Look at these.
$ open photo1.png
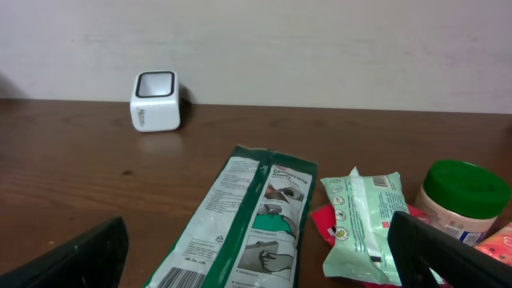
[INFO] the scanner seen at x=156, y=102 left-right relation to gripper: Left.
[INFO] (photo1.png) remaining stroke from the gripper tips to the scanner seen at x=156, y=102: 38.0 centimeters.
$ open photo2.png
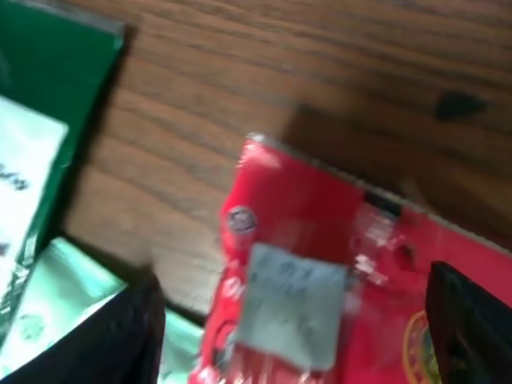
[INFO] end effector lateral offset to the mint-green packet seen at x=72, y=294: 8.0 centimeters left.
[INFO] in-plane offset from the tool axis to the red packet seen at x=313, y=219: 0.9 centimeters right / 0.4 centimeters up.
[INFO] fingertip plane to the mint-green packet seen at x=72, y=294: 4.6 centimeters.
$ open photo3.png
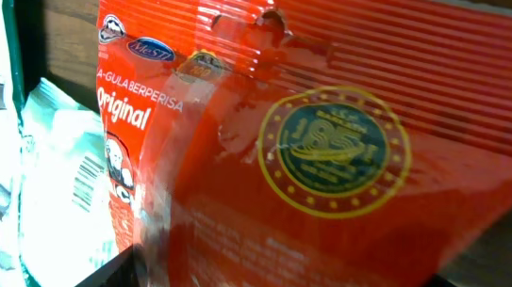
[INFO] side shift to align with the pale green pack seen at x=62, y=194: 8.2 centimeters left.
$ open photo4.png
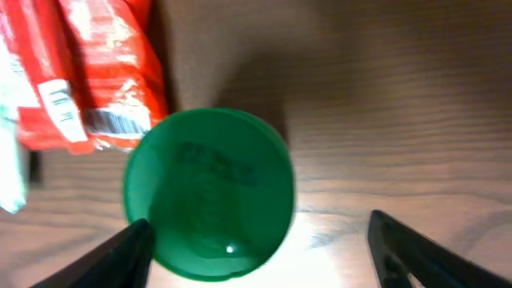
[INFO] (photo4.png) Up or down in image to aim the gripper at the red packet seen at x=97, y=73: Up.
